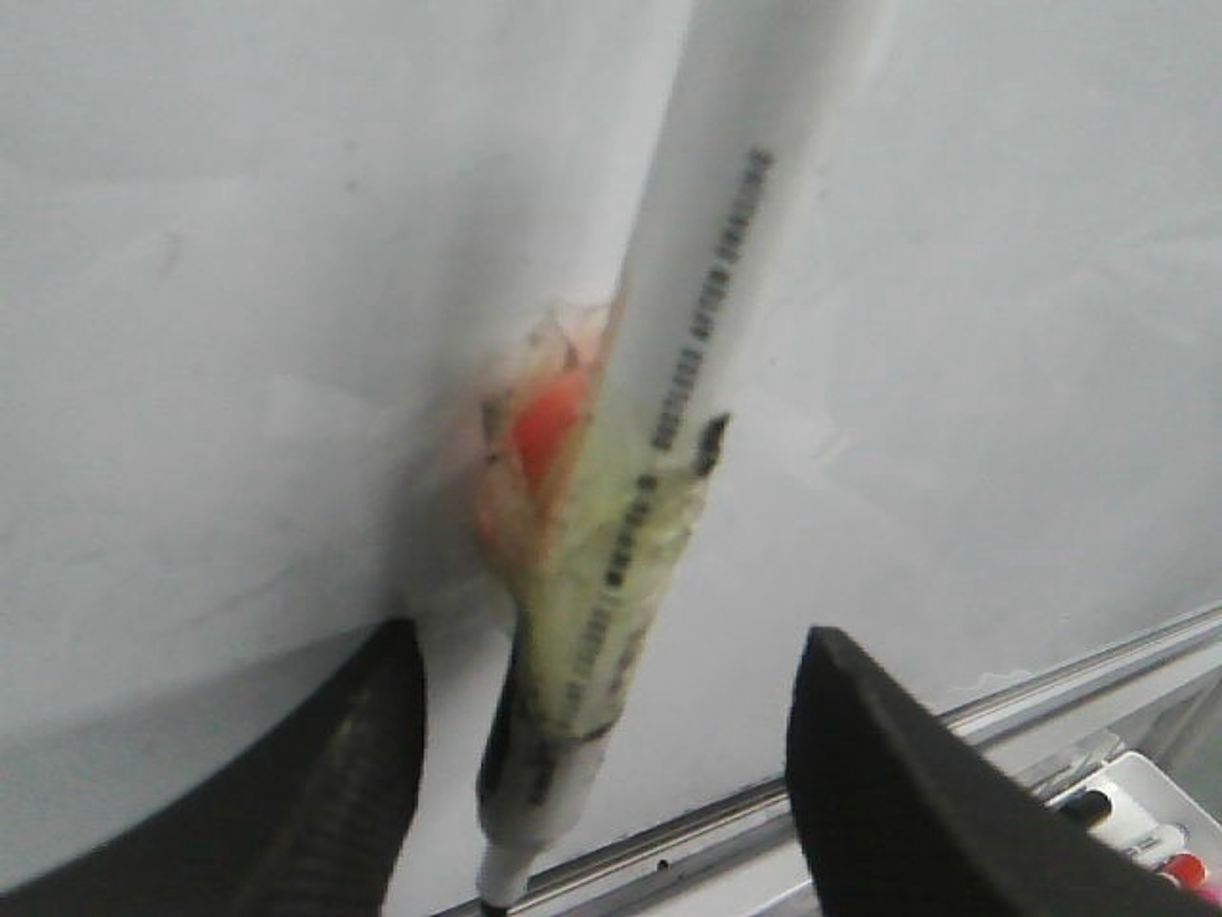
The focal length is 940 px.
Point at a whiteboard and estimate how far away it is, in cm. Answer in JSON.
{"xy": [287, 214], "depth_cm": 7.7}
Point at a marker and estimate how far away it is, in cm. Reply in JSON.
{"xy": [592, 491], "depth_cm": 9.8}
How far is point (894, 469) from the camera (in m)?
0.16
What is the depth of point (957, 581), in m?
0.21
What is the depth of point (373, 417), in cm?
9.3
